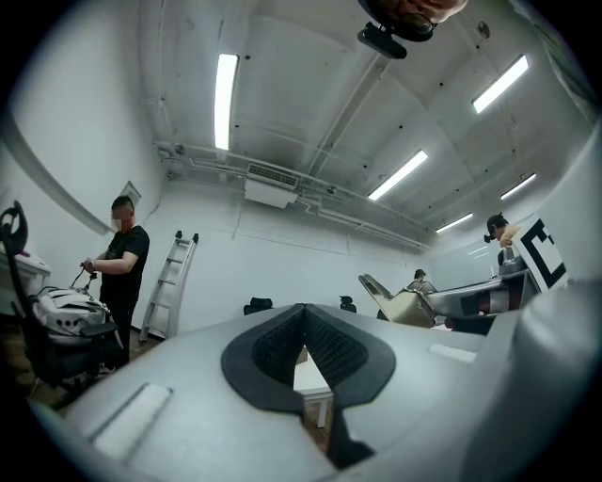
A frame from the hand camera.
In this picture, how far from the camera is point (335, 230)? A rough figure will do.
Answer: Estimated at 849 cm.
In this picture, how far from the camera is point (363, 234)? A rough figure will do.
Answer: Estimated at 934 cm.
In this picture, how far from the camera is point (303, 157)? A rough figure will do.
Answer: Estimated at 586 cm.
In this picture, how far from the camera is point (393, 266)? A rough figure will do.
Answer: Estimated at 939 cm.
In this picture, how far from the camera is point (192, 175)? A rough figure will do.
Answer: Estimated at 596 cm.
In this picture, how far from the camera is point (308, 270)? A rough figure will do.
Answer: Estimated at 680 cm.
